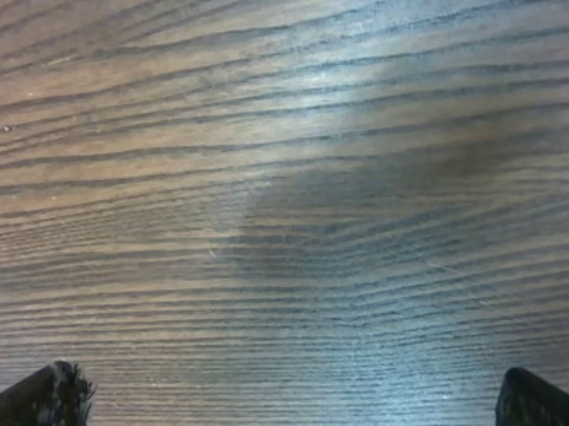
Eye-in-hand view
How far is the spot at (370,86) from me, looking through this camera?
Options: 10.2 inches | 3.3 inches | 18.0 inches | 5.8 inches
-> 5.8 inches
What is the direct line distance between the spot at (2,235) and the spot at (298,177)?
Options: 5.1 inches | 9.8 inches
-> 5.1 inches
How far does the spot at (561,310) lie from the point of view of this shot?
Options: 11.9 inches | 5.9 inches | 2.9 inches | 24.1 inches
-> 5.9 inches
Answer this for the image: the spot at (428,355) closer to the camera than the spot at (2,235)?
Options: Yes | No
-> Yes
